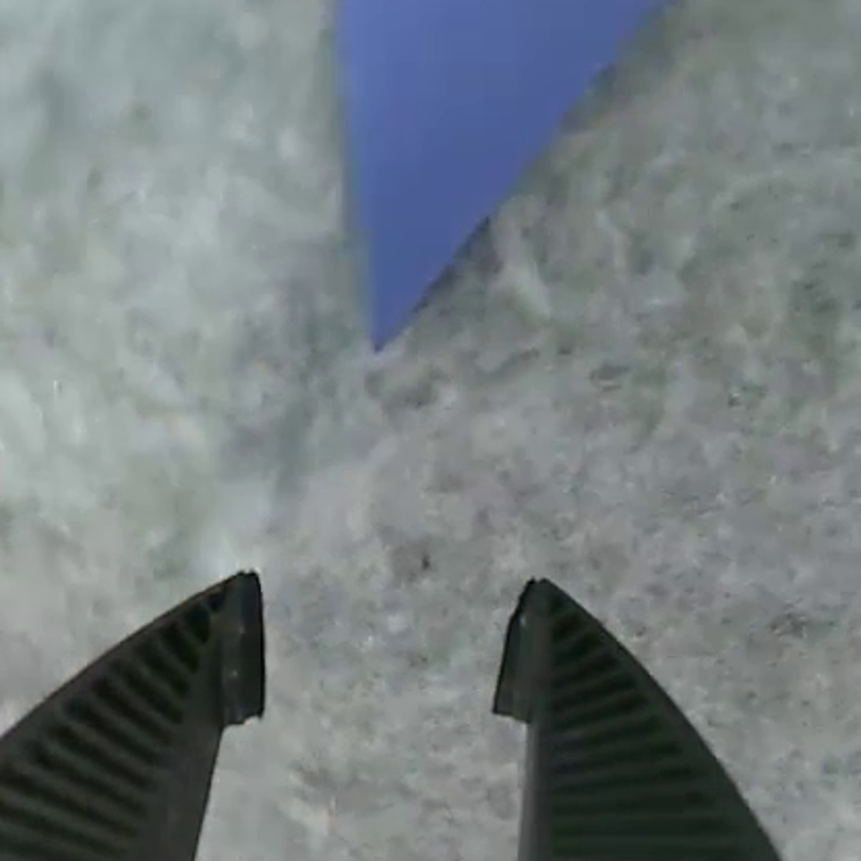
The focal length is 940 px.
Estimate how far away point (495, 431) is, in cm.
14.9
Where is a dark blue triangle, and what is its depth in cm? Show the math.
Location: (485, 106)
Opposite edges: (338, 1), (534, 159)
Apparent span = √((534 − 338)² + (159 − 1)²) = 252 px
Real span ≈ 3.4 cm
Depth = focal length × real span / apparent span = 940 × 3.4 / 252 = 12.7 cm
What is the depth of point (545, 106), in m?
0.128
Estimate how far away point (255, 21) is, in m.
0.132
